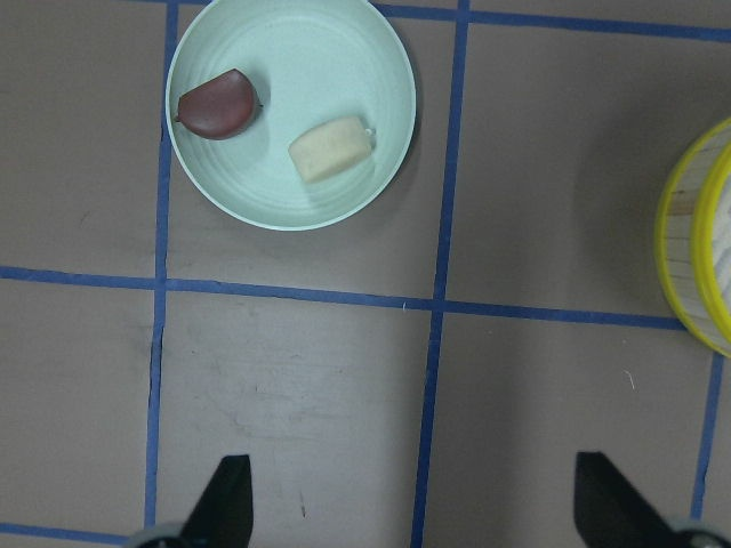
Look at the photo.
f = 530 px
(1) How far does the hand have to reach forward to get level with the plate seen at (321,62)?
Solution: 296 mm
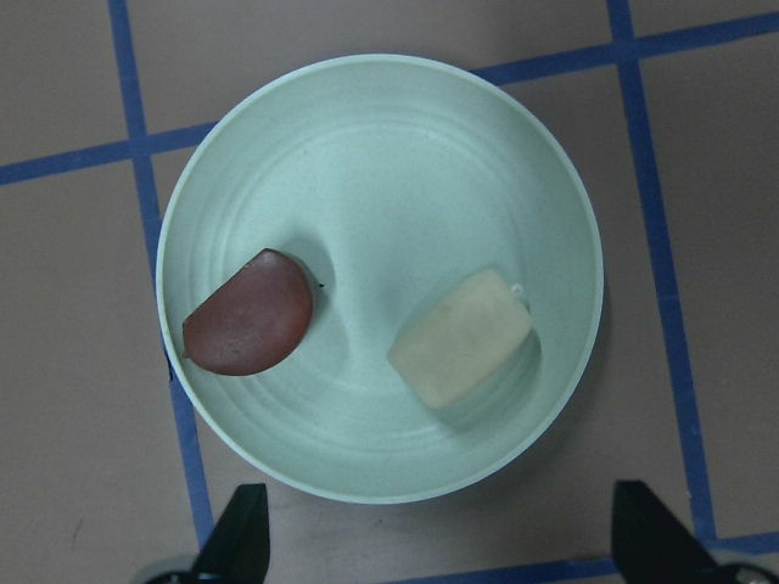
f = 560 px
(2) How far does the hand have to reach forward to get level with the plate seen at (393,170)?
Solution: 120 mm
